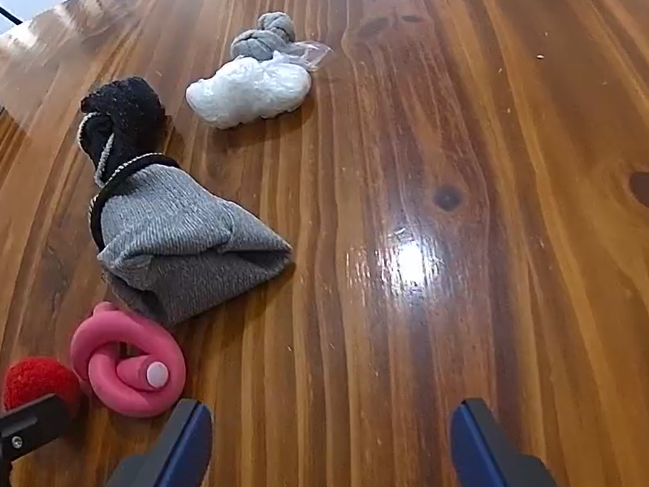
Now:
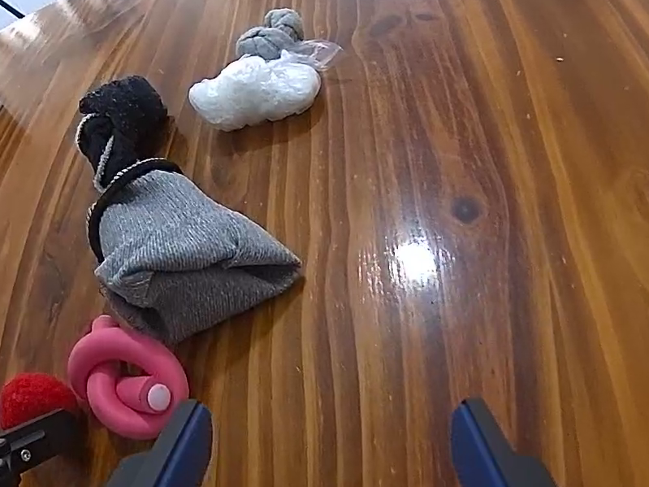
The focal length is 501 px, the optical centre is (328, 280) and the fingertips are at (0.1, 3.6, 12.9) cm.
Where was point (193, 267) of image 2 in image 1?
[190, 251]
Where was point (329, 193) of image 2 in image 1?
[319, 185]
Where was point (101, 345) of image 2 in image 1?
[102, 327]
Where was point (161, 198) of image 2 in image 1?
[159, 190]
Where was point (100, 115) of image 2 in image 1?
[101, 113]
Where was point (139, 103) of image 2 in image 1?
[138, 103]
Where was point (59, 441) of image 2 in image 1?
[53, 429]
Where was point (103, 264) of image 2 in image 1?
[105, 250]
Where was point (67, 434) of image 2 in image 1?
[61, 422]
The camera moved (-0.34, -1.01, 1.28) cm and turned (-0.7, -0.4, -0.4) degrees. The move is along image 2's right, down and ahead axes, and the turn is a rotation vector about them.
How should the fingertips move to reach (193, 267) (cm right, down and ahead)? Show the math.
In image 1: (190, 251)
Lens distortion: small
With the camera's turn undone = (190, 251) rotated by (0.7, 0.4, 0.4) degrees = (194, 244)
Shift in y = 244 − 267 = -23 px
Pixels from centre = 244 − 280 = -36 px
Depth = (focal length × move down − pixels from centre × move ahead) ÷ shift = (501 × (-1.01) − (-36) × 1.28) ÷ (-23) = (-506.01 − (-46.08)) ÷ (-23) = -459.93 ÷ (-23) = 20.0 cm
Right of the camera = (x − centre x) × depth ÷ focal length = (193 − 328) × 20.0 ÷ 501 = -5.4 cm
Down from the camera = (y − centre y) × depth ÷ focal length = (267 − 280) × 20.0 ÷ 501 = -0.5 cm
Offset = (right, down, depth) − fingertips = (-5.4, -0.5, 20.0) − (0.1, 3.6, 12.9) = (-5.5, -4.1, 7.1) cm
Between the fingers? no
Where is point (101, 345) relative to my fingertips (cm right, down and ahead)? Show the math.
In image 1: (102, 327)
Lens distortion: large, but it has little effect on this depth
With the camera's turn undone = (102, 327) rotated by (0.7, 0.4, 0.4) degrees = (106, 319)
Shift in y = 319 − 345 = -26 px
Pixels from centre = 319 − 280 = 39 px
Depth = (focal length × move down − pixels from centre × move ahead) ÷ shift = (501 × (-1.01) − 39 × 1.28) ÷ (-26) = (-506.01 − 49.92) ÷ (-26) = -555.93 ÷ (-26) = 21.4 cm
Right of the camera ≈ -10.5 cm
Down from the camera ≈ 3.0 cm
Offset = (right, down, depth) − fingertips = (-10.5, 3.0, 21.4) − (0.1, 3.6, 12.9) = (-10.6, -0.6, 8.5) cm
Between the fingers? no
